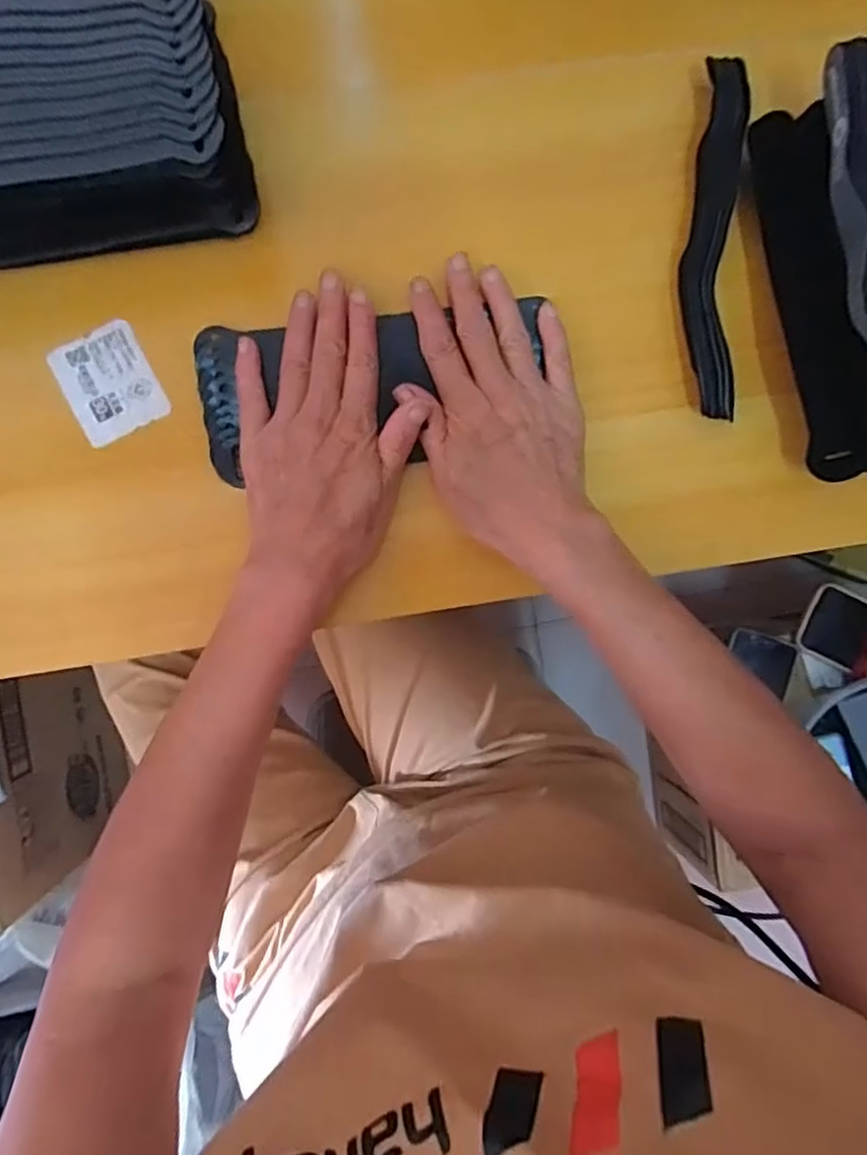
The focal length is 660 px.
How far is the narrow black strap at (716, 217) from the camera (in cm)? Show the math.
Edges: (721, 56), (705, 417)
Real size ≈ 20.1 cm
Apparent size = sqrt((721 - 705)^2 + (417 - 56)^2) = 361 px
Depth = focal length * real size / apparent size = 660 * 20.1 / 361 = 36.7 cm
